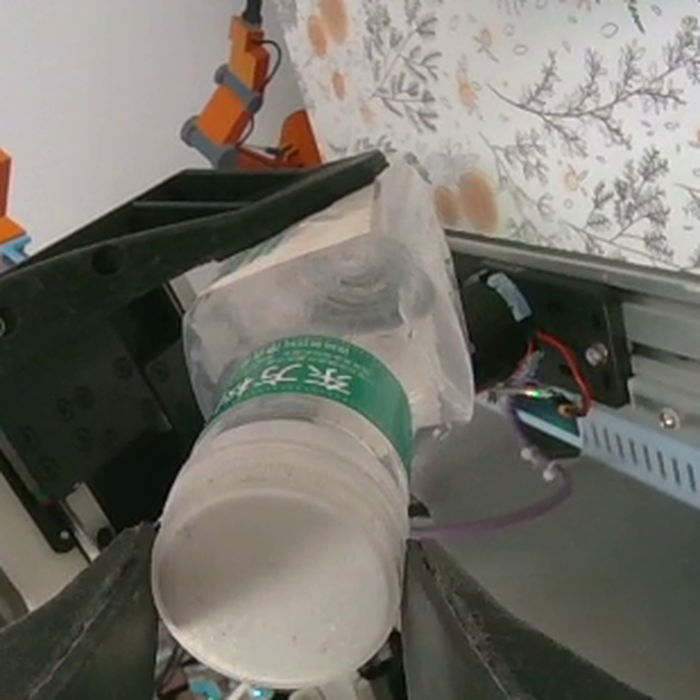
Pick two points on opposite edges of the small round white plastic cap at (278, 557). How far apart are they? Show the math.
Actual size ~ 4.1 cm
Edges: (266, 684), (292, 423)
Size in pixels = sqrt((292 - 266)**2 + (684 - 423)**2) = 262 px
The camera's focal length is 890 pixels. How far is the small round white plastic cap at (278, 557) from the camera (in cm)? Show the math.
Depth = focal length * actual size / size in pixels = 890 * 4.1 / 262 = 13.9 cm
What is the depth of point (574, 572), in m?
0.64
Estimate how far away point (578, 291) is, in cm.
47.3
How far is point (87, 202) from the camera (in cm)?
75.0
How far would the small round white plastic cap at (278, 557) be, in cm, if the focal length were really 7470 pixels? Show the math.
Depth = focal length * actual size / size in pixels = 7470 * 4.1 / 262 = 116.9 cm
